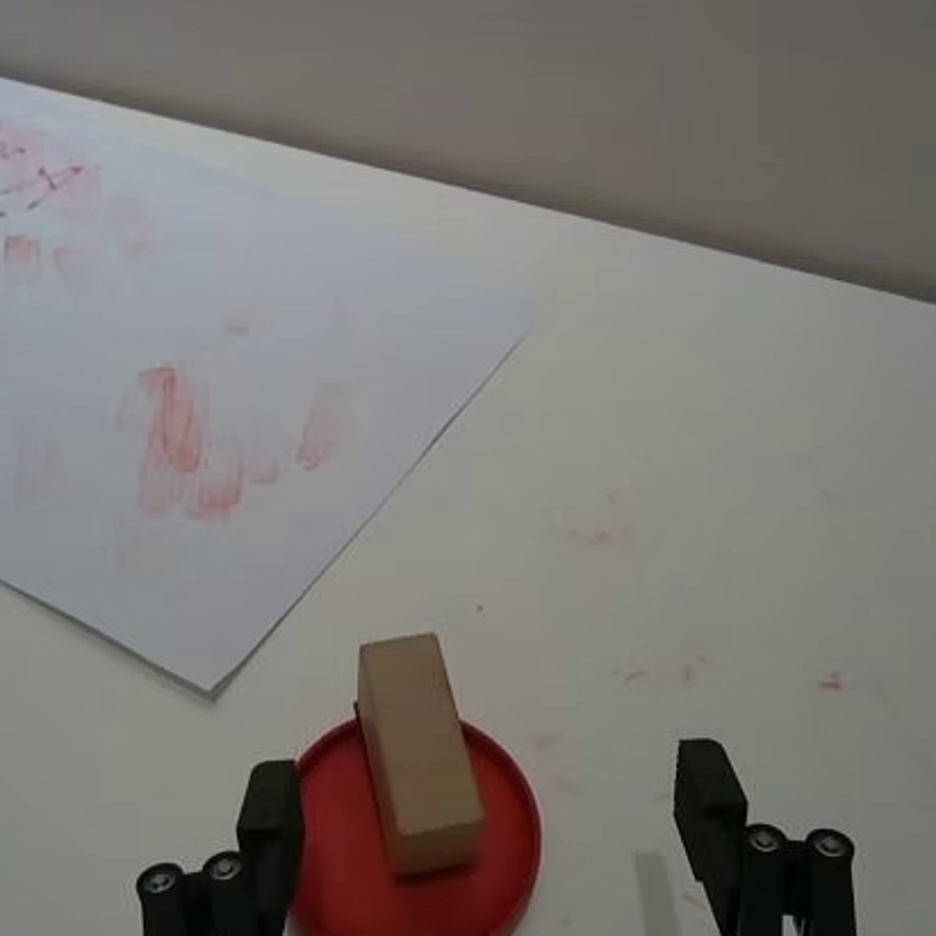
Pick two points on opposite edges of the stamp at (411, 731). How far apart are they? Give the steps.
Real size: about 5.4 cm
Endpoints: (390, 640), (445, 870)
Apparent size = sqrt((445 - 390)^2 + (870 - 640)^2) = 236 px
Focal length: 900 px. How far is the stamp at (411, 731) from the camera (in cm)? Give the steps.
Distance = focal length * real size / apparent size = 900 * 5.4 / 236 = 20.6 cm
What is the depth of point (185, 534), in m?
0.27
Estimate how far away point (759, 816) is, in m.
0.24
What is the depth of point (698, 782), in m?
0.17
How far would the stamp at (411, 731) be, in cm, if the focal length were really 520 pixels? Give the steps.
Distance = focal length * real size / apparent size = 520 * 5.4 / 236 = 11.9 cm
